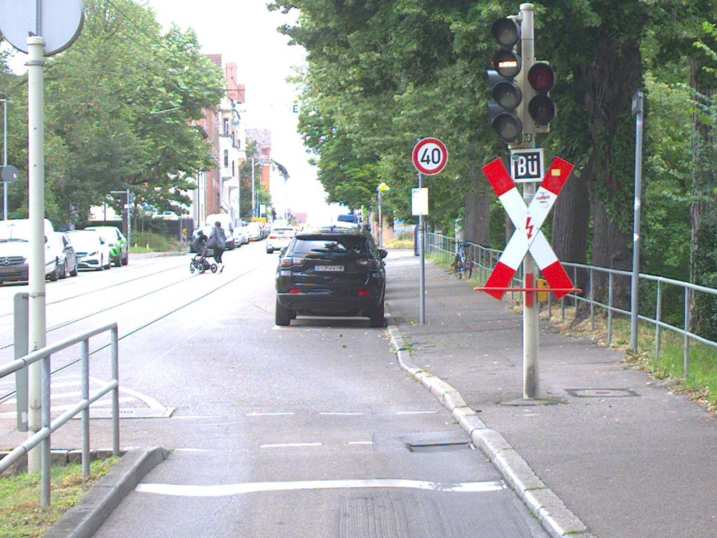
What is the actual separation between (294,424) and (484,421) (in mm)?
1814

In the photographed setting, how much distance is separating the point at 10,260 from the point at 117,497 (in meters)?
48.9

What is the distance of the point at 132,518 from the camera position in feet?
39.2

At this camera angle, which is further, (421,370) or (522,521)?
(421,370)

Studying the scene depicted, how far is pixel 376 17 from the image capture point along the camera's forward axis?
26827 millimetres

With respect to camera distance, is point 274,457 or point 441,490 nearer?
point 441,490

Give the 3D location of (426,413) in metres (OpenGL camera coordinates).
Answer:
(0.61, -1.30, -19.40)

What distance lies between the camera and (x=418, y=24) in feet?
86.4

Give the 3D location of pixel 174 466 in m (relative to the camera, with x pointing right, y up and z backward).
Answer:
(-1.30, -1.37, -15.11)

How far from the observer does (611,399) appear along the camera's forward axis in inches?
757

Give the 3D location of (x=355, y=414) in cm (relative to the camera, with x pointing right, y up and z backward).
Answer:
(-3, -130, -1952)

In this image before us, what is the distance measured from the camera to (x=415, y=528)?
1152cm

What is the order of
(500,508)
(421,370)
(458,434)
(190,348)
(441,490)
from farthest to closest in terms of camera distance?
1. (190,348)
2. (421,370)
3. (458,434)
4. (441,490)
5. (500,508)

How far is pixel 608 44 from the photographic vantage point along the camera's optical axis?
2860 centimetres

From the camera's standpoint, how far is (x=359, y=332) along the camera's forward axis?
110 feet

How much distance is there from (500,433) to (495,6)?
30.2 ft

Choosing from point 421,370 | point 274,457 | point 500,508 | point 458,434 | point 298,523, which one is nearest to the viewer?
point 298,523

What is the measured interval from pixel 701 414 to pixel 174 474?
519 centimetres

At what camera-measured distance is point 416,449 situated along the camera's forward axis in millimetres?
16475

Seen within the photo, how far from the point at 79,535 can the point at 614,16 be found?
1635 cm

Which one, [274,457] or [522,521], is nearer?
[522,521]

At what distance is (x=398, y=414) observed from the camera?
1954 cm

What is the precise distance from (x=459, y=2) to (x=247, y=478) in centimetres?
1213
